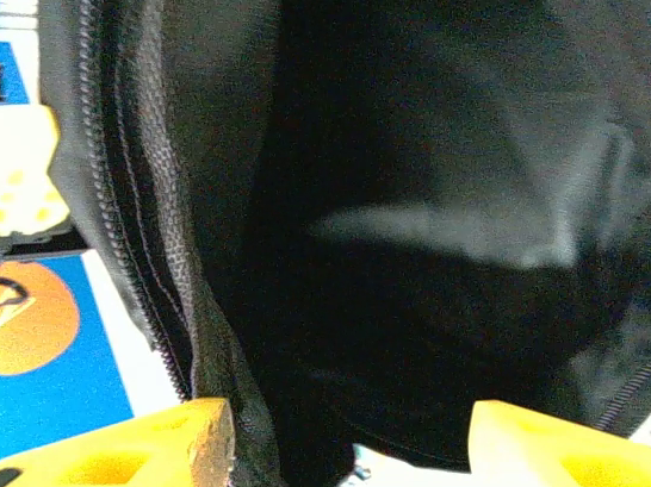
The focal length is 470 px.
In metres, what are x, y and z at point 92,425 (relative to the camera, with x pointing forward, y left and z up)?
(0.705, 0.349, -0.273)

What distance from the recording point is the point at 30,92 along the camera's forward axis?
0.72m

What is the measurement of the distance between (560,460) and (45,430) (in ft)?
2.54

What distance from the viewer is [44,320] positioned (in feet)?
2.26

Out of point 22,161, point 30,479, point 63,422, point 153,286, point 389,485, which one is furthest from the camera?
point 63,422

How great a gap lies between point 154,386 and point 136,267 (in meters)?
0.76

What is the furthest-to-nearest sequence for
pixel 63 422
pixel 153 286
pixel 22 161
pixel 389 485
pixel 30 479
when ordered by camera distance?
pixel 63 422
pixel 389 485
pixel 22 161
pixel 153 286
pixel 30 479

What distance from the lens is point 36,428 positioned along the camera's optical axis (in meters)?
0.66

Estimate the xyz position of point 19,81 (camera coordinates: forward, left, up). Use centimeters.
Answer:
(71.5, 45.5, 24.2)

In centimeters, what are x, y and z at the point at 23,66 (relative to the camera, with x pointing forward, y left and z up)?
(72.1, 45.3, 26.7)

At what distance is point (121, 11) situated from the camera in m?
0.08

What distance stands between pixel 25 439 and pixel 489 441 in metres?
0.76

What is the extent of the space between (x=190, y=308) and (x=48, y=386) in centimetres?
72.6

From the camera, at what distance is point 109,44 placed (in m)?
0.08

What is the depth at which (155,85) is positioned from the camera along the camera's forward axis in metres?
0.08

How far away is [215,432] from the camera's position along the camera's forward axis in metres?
0.08

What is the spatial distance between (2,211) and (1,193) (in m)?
0.01

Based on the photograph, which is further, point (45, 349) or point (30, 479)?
point (45, 349)

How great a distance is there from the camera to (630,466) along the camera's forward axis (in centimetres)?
6.5

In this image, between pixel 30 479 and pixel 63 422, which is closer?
pixel 30 479

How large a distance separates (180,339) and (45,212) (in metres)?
0.18

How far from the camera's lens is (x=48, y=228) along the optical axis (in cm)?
24.2

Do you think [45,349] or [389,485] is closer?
[389,485]
